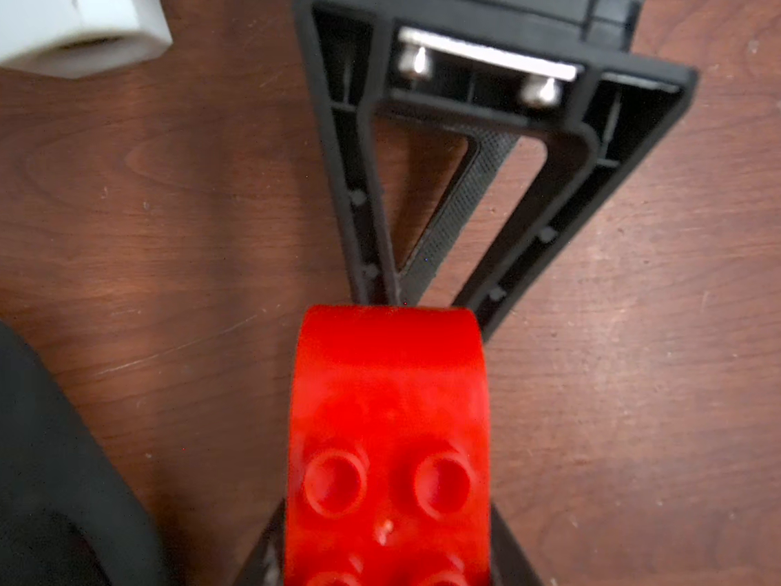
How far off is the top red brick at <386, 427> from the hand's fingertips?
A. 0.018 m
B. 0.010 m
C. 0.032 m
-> C.
